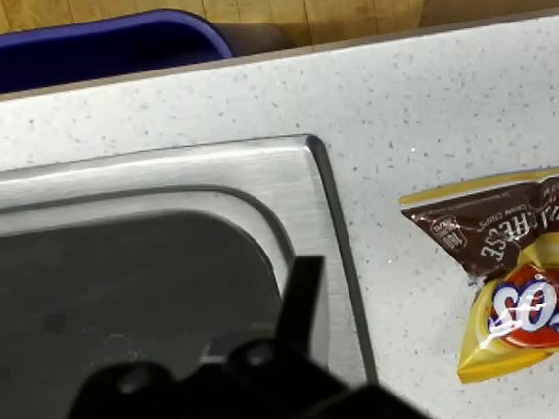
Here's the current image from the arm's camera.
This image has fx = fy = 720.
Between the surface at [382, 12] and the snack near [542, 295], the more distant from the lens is the surface at [382, 12].
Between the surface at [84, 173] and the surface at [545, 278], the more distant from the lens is the surface at [84, 173].
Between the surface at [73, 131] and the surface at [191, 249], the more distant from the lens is the surface at [191, 249].
